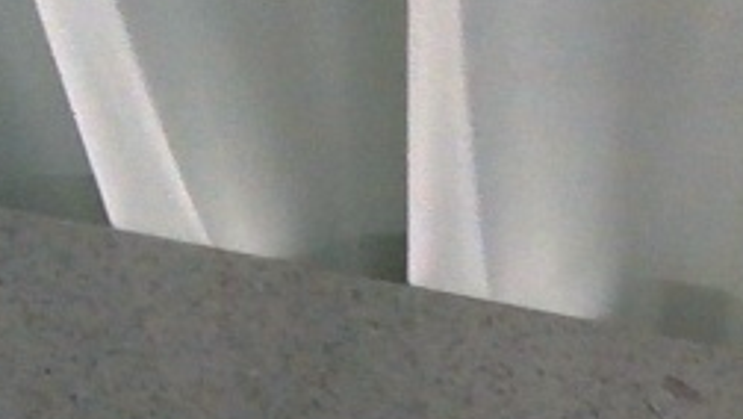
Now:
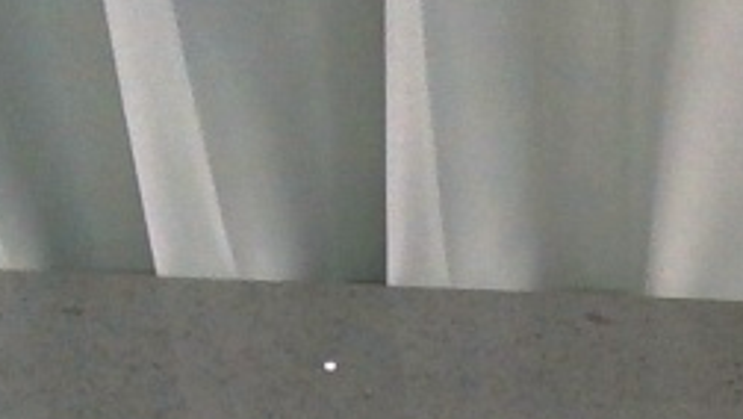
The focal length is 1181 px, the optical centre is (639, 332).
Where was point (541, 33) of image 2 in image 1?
[648, 0]
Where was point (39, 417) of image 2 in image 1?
out of view
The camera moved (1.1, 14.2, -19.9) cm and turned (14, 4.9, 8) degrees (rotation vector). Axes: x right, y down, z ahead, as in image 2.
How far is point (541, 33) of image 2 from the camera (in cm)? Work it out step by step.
In image 1: (648, 0)
Lens distortion: small
Corrected for the turn = (648, 0) rotated by (-14, -4.9, -8) degrees = (523, 304)
Parallax in y = 304 - 33 = 271 px
Pixels from centre = 304 - 332 = -28 px
Depth = (focal length * move down - pixels from centre * move ahead) / parallax = (1181 * 14.2 - (-28) * (-19.9)) / 271 = (16770.2 - 557.2) / 271 = 16213 / 271 = 59.8 cm
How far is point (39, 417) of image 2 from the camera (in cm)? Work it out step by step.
In image 1: out of view, so can't triangulate
Estimated depth ~ 55.7 cm
